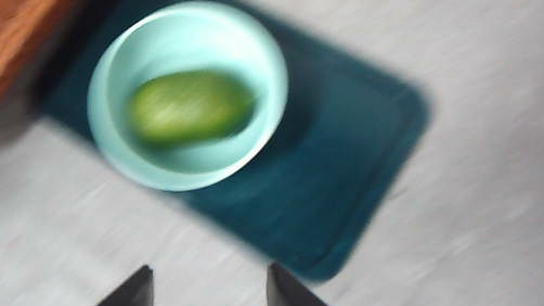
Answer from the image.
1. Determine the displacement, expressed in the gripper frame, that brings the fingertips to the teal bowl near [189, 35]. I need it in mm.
left: 14; up: 32; forward: 244
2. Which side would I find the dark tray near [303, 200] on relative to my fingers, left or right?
right
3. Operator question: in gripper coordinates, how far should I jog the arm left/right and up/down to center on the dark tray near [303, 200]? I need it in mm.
right: 66; down: 74
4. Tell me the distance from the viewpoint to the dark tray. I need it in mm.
338
